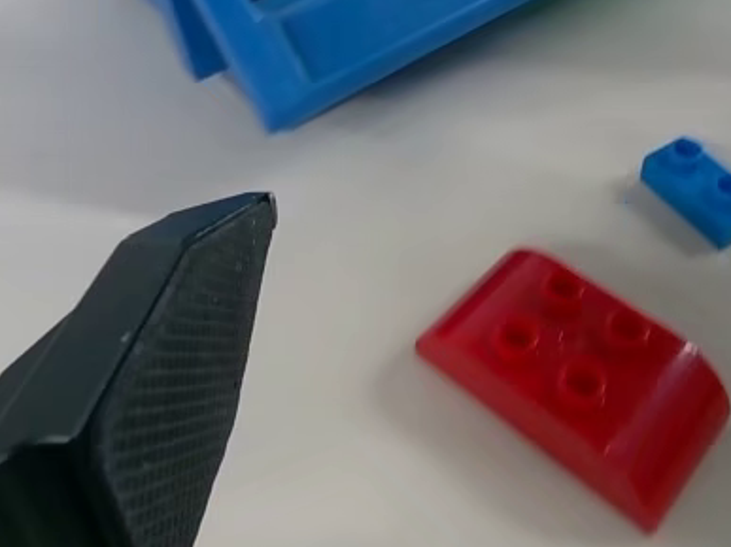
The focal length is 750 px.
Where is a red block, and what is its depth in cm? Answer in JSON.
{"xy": [624, 400], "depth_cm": 14.9}
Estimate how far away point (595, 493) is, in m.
0.149
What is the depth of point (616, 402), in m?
0.149
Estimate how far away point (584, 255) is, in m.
0.195
